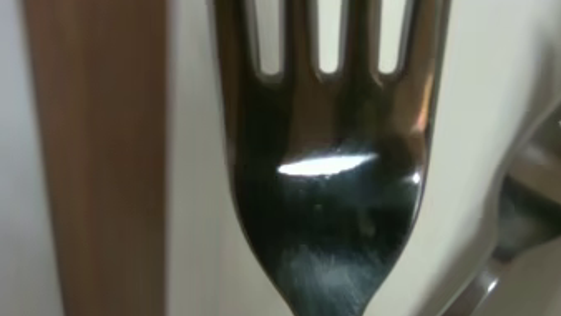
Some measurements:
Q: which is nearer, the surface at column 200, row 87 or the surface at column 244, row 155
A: The surface at column 244, row 155.
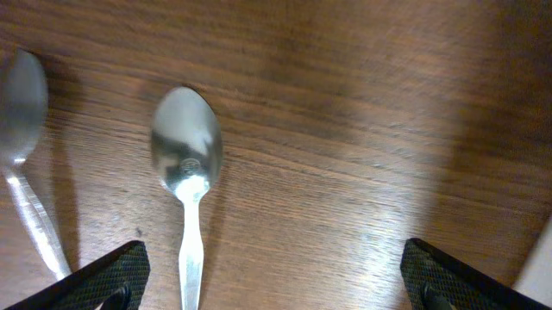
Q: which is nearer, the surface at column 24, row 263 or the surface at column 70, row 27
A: The surface at column 70, row 27.
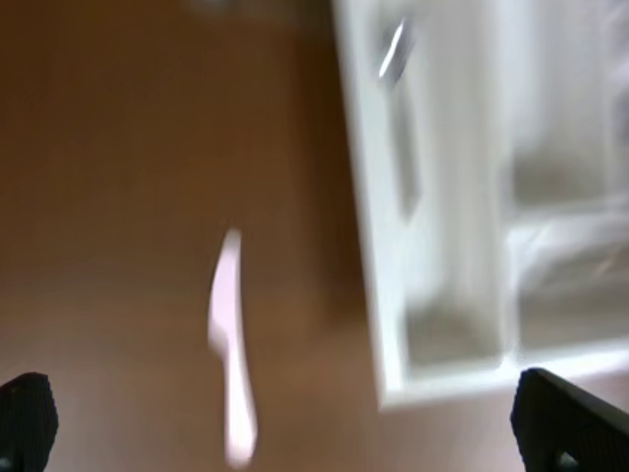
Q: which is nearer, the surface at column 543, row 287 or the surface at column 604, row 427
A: The surface at column 604, row 427.
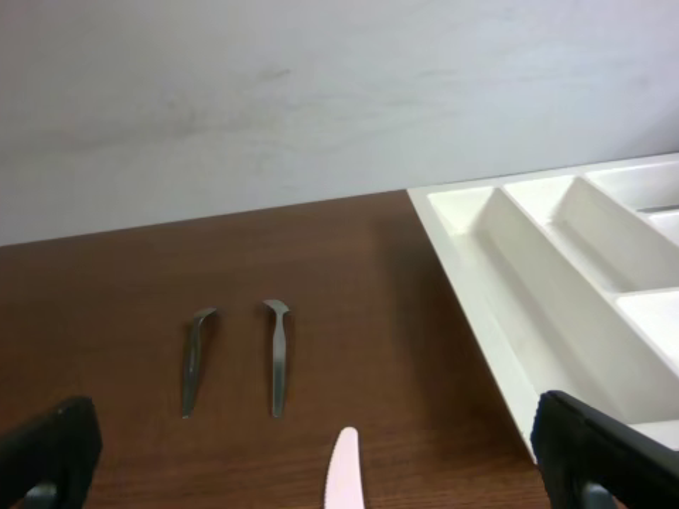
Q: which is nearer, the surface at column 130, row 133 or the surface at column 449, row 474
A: The surface at column 449, row 474.
